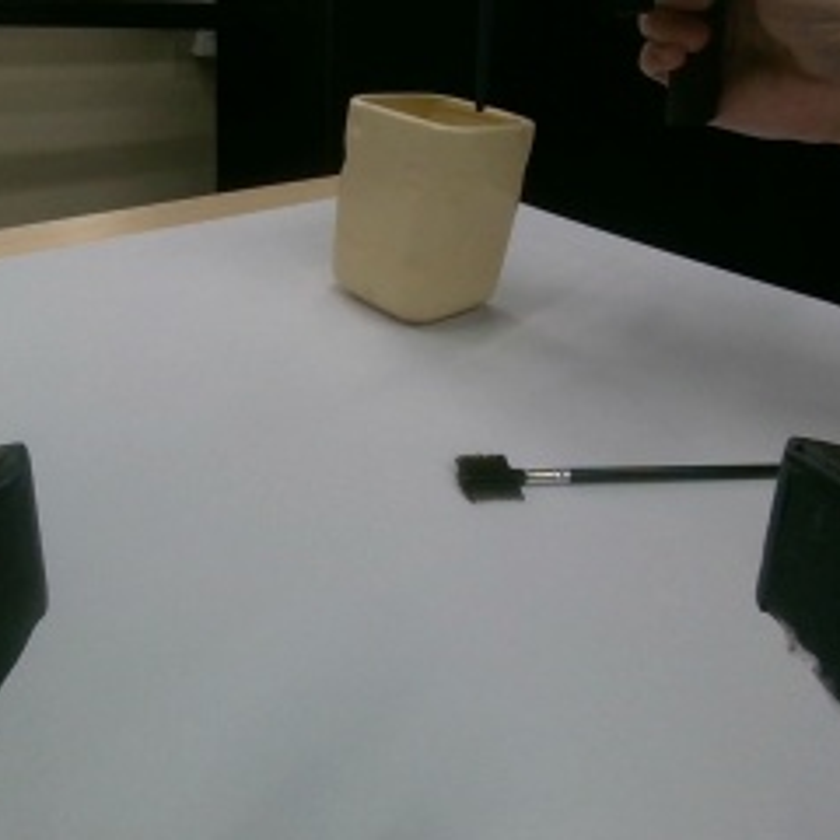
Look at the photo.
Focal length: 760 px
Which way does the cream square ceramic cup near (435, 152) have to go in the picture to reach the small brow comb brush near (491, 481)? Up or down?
Down
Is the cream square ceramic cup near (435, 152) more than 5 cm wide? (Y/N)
Y
